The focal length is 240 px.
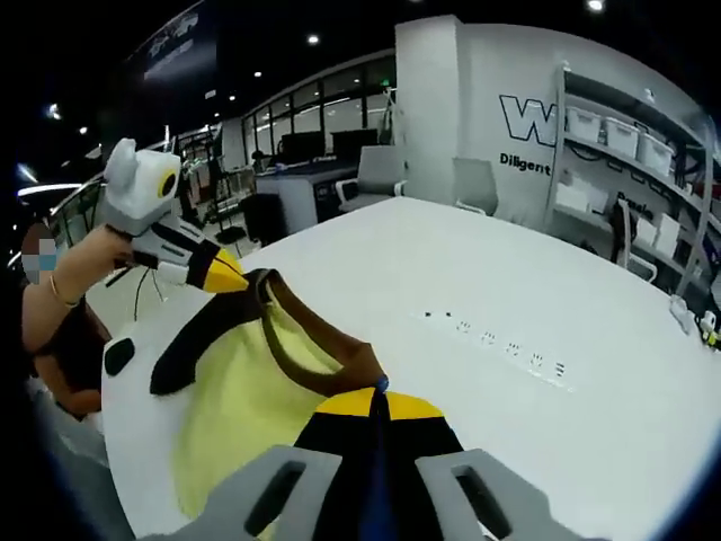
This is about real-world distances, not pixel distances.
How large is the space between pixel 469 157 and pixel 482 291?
2.245 m

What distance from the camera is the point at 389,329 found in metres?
0.343

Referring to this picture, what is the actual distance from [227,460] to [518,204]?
260.5cm

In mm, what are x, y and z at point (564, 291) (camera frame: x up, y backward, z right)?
(-21, -395, 417)

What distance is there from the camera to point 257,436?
7.76 inches

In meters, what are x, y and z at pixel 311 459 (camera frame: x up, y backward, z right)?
(-0.053, -0.055, -0.019)

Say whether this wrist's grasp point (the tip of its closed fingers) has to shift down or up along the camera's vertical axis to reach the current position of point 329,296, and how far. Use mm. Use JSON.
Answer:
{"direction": "up", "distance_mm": 29}

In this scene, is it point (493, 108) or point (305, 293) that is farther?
point (493, 108)

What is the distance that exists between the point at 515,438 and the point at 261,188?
2.835 m

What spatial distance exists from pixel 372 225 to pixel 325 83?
13.488 ft

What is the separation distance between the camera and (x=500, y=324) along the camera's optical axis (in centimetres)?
33.7

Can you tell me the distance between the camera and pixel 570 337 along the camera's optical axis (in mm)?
290

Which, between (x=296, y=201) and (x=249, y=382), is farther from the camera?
(x=296, y=201)

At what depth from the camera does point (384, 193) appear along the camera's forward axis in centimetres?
202.0

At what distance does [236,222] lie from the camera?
126.06 inches

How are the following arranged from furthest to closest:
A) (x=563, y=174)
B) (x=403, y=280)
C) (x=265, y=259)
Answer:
(x=563, y=174) → (x=265, y=259) → (x=403, y=280)

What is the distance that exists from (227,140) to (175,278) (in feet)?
21.548

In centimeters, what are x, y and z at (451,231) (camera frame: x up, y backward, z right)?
(14.5, -65.2, 22.4)

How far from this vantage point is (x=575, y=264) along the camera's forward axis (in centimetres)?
49.1

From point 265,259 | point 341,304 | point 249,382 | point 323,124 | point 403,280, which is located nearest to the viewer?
point 249,382

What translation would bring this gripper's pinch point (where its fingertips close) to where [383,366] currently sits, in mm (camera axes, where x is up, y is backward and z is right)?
(-52, -160, 1)

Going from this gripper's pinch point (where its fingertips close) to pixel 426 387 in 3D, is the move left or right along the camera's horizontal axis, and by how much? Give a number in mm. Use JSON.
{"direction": "right", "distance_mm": 51}

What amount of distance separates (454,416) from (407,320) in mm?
166

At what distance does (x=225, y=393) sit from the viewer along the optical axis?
236 mm

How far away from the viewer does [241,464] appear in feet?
0.540

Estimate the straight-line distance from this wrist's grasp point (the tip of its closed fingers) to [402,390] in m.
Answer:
0.150

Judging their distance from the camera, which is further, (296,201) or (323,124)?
(323,124)
